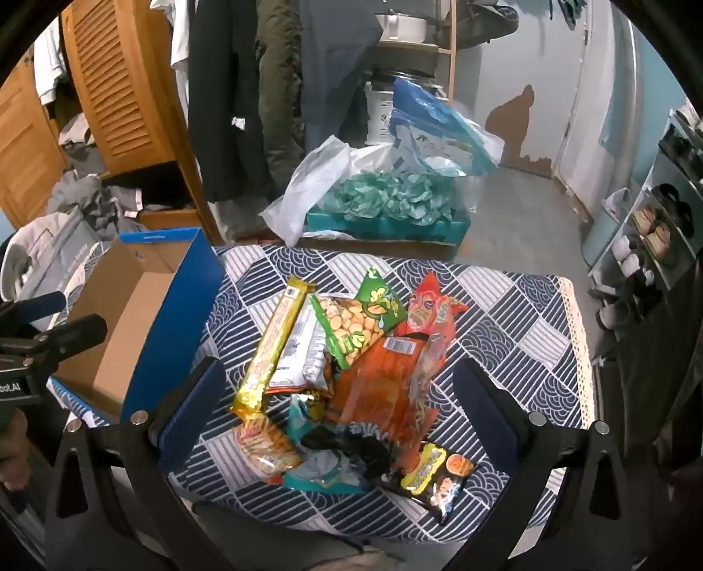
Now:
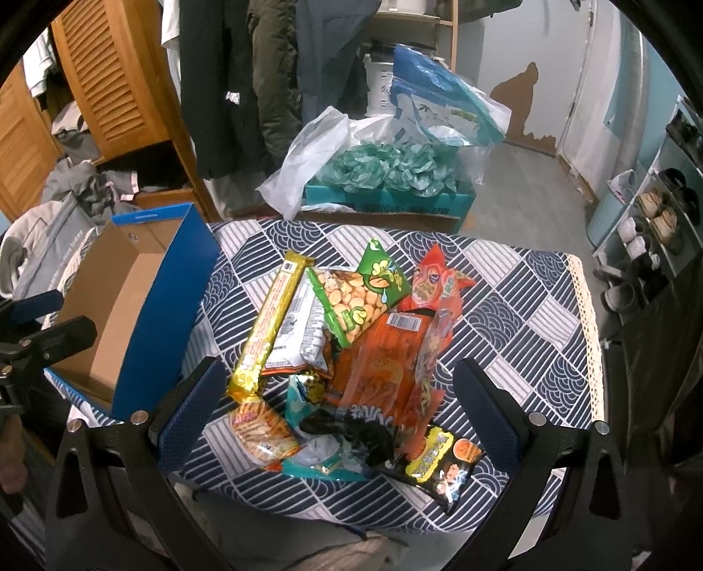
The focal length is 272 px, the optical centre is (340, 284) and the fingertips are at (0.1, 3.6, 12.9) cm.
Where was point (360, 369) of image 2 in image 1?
[358, 389]
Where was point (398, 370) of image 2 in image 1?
[394, 390]
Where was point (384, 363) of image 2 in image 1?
[381, 384]
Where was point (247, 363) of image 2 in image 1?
[251, 382]
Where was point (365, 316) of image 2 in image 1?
[364, 340]
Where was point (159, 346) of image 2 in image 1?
[166, 363]
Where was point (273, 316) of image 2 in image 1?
[276, 338]
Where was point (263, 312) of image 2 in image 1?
[267, 335]
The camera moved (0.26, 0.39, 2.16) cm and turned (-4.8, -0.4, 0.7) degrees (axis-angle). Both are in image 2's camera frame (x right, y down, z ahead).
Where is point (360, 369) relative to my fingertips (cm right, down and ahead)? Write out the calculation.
In image 1: (358, 389)
Lens distortion: small
Corrected for the turn = (358, 389) rotated by (4.8, 0.4, -0.7) degrees = (360, 363)
Parallax in y = 363 − 369 = -6 px, too small to triangulate
Depth by eye ≈ 24.5 cm
Right of the camera ≈ 1.8 cm
Down from the camera ≈ 7.9 cm
From the fingertips = (right, down, depth) − fingertips = (1.8, 7.9, 24.5) − (0.1, 3.6, 12.9) = (1.7, 4.3, 11.6) cm
Is that point where the fingertips would close? no
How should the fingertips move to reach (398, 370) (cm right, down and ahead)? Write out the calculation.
In image 1: (394, 390)
Lens distortion: small
Corrected for the turn = (394, 390) rotated by (4.8, 0.4, -0.7) degrees = (396, 364)
Parallax in y = 364 − 370 = -6 px, too small to triangulate
Depth by eye ≈ 23.3 cm
Right of the camera ≈ 5.3 cm
Down from the camera ≈ 7.8 cm
From the fingertips = (right, down, depth) − fingertips = (5.3, 7.8, 23.3) − (0.1, 3.6, 12.9) = (5.2, 4.2, 10.4) cm
Is that point where the fingertips would close? no
